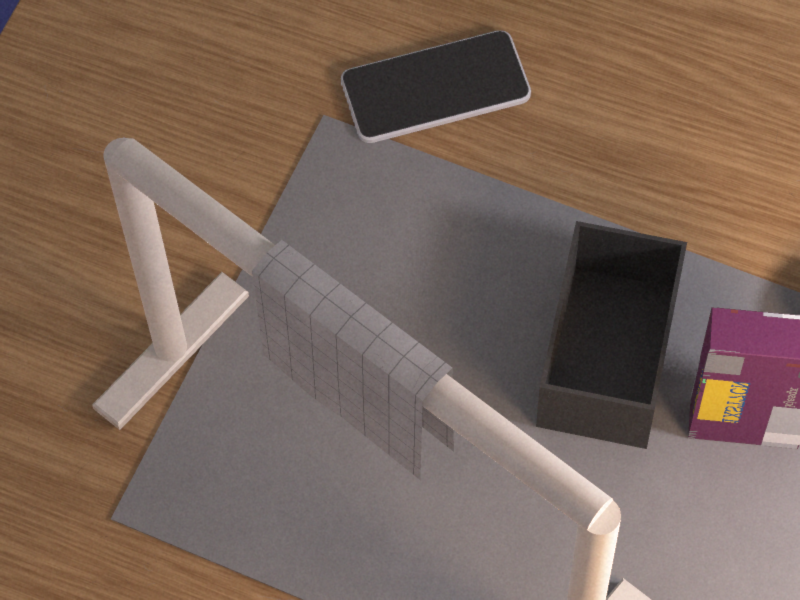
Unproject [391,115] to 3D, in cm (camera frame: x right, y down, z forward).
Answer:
(-0.7, -16.2, 203.0)

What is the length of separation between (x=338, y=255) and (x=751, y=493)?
403 millimetres

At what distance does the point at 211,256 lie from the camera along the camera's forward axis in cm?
198.3

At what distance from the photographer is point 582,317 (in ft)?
6.38

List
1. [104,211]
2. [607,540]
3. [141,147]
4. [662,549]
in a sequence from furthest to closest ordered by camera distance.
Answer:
1. [104,211]
2. [662,549]
3. [141,147]
4. [607,540]

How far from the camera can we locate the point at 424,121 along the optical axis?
6.648 ft

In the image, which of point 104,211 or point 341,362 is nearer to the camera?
point 341,362

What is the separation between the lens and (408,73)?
204.8 cm

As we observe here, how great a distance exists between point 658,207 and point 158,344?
44.8 centimetres

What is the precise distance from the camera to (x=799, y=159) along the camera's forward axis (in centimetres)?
201.5

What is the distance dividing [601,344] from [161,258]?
39.2cm

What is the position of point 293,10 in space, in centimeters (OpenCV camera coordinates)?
(-9.6, -26.2, 209.3)

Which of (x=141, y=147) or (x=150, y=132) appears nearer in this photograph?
(x=141, y=147)

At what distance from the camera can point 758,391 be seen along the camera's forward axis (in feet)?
5.91

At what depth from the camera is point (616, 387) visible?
1.92 meters

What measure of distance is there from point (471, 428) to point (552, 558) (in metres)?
0.35

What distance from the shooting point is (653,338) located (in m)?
1.94
